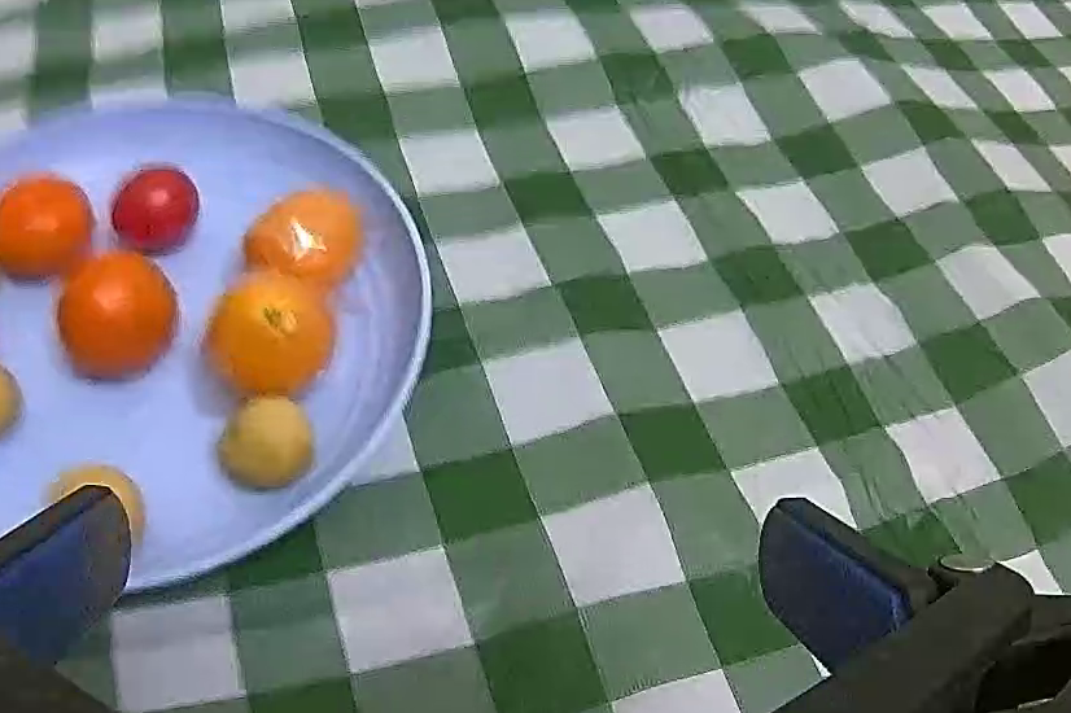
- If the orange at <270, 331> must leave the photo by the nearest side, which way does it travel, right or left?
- left
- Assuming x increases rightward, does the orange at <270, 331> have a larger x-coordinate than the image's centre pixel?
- no
